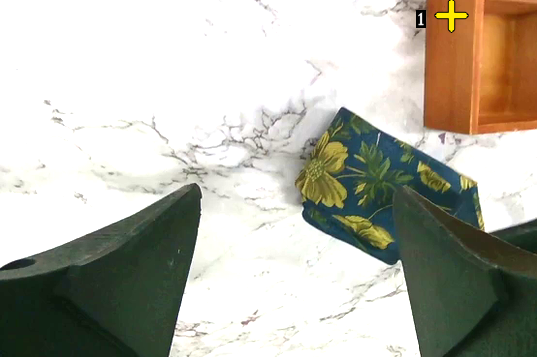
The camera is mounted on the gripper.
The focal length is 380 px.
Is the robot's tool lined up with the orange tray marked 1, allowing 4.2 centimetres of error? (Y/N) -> N
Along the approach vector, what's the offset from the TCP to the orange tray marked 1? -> 15.4 centimetres
